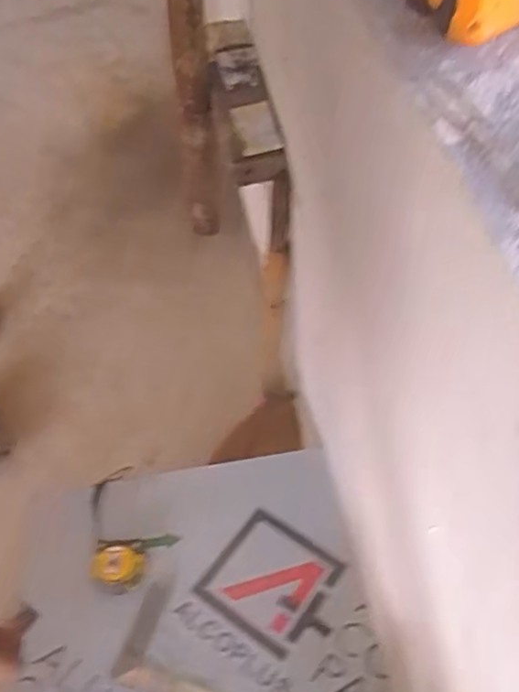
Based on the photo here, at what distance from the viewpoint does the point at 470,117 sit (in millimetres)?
342

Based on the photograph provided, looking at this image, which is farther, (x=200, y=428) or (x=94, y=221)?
(x=94, y=221)

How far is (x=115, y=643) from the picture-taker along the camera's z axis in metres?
0.837

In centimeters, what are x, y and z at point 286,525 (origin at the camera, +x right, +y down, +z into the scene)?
(3.6, 24.6, 91.9)

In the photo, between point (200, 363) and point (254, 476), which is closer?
point (254, 476)

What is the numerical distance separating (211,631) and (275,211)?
0.542 metres

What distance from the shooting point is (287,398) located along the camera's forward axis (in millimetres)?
1304

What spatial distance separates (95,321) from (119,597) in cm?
84.1

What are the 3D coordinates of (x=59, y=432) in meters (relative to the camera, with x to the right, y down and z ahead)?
(-0.440, 0.191, 1.477)

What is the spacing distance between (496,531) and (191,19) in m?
0.723

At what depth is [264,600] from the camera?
2.814ft

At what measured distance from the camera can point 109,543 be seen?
883mm

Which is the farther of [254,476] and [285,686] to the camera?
[254,476]

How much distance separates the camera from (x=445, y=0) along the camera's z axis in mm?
380

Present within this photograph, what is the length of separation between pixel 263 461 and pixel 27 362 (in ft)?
2.638

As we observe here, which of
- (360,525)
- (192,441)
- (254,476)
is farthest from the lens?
(192,441)

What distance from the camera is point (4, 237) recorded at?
5.927ft

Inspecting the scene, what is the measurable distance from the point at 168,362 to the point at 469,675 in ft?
3.805

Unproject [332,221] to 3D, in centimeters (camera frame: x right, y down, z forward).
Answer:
(7.6, -12.9, 69.9)

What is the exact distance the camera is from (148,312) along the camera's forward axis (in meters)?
1.592

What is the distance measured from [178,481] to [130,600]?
18.0 cm

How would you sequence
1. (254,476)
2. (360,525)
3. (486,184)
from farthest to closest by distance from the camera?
(254,476) → (360,525) → (486,184)

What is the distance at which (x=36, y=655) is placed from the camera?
2.743ft
